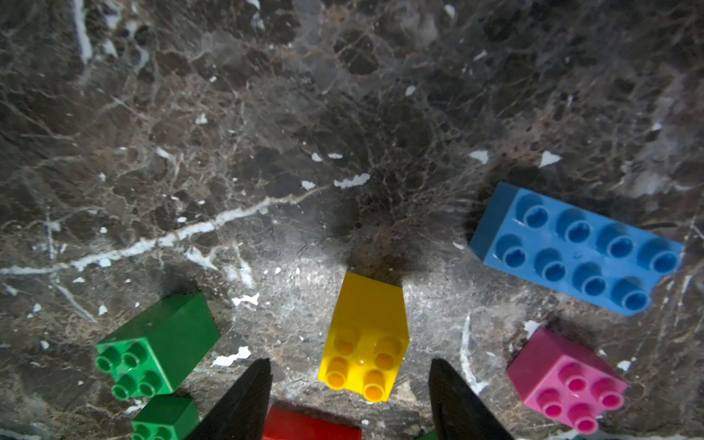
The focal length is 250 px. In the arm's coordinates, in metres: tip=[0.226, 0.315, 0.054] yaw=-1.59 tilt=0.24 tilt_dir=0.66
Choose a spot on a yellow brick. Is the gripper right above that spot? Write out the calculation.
Yellow brick: at (365, 335)
Going straight down, the gripper lands at: (352, 356)
Gap right in the picture: about 0.005 m
Gap up in the picture: about 0.008 m
Picture right, in the arm's axes = (cos(yaw), sin(yaw)) = (cos(-1.59), sin(-1.59)) = (-0.019, -1.000)
Picture up, in the arm's axes = (-sin(yaw), cos(yaw)) = (1.000, -0.019)
Move = gap right * picture right + gap up * picture up = 0.005 * (-0.019, -1.000) + 0.008 * (1.000, -0.019) = (0.008, -0.005) m
Goal = tip + move = (0.226, 0.315) + (0.008, -0.005) = (0.234, 0.310) m
Length of the move = sqrt(0.008^2 + (-0.005)^2) = 0.009 m
Lined up (within 0.02 m)? 0.009 < 0.02, so yes
